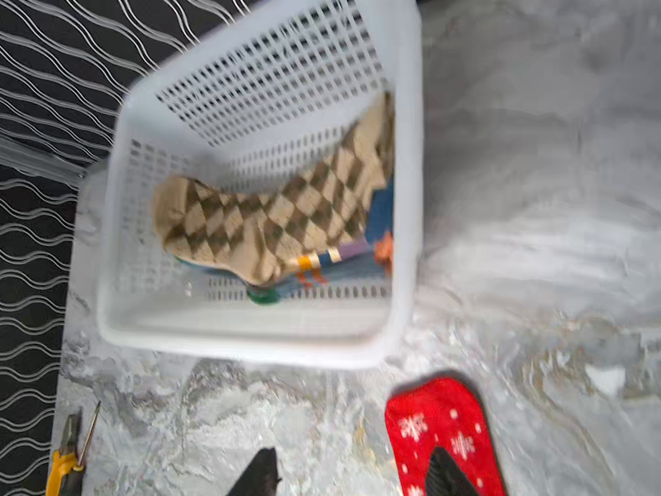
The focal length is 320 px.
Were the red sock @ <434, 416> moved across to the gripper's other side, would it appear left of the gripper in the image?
yes
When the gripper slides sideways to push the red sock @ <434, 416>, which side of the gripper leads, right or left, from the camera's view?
right
